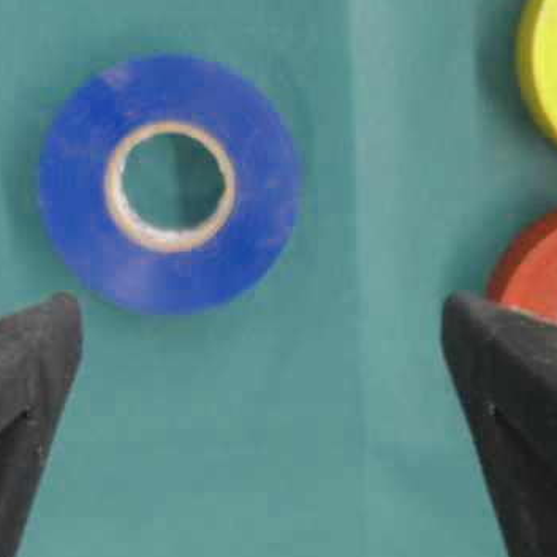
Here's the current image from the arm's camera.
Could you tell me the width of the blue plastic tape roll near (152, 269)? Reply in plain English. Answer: Probably around 2.9 in.
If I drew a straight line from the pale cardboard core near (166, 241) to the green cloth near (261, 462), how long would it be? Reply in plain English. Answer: My estimate is 3.2 in.
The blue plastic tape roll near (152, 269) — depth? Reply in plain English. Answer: It's 11.7 in away.
